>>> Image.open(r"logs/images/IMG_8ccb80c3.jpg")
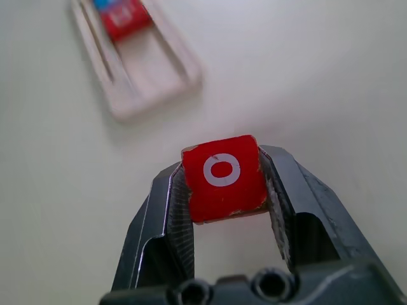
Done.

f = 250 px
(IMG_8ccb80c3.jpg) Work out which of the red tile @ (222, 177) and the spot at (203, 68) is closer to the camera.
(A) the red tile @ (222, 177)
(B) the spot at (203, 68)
(A) the red tile @ (222, 177)
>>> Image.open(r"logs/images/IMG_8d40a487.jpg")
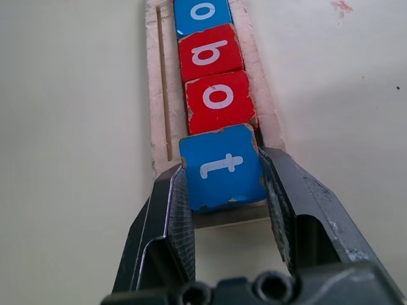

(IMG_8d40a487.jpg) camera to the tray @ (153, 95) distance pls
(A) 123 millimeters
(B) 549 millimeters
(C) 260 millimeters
(A) 123 millimeters
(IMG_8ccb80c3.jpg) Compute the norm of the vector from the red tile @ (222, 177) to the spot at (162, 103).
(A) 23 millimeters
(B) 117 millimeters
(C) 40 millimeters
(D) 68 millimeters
(D) 68 millimeters
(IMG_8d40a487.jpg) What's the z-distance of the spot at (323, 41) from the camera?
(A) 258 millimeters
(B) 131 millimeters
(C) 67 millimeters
(B) 131 millimeters
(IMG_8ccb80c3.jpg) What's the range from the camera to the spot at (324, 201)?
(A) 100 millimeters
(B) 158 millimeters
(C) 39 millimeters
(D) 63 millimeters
(D) 63 millimeters
